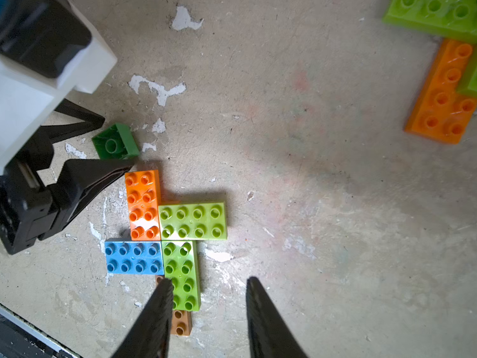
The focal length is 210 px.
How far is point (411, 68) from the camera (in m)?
0.168
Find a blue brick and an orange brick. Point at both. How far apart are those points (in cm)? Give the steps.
Blue brick: pixel (134, 256), depth ≈ 21.5 cm
Orange brick: pixel (143, 206), depth ≈ 20.8 cm
Offset across the image ≈ 5.0 cm
Depth offset = 21.5 - 20.8 = 0.7 cm
Distance = √(offset across the image² + depth offset²) = √(5.0² + 0.7²) = 5.0 cm
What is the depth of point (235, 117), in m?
0.201
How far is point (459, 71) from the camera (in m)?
0.150
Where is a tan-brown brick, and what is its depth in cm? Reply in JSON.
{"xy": [182, 324], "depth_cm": 21.5}
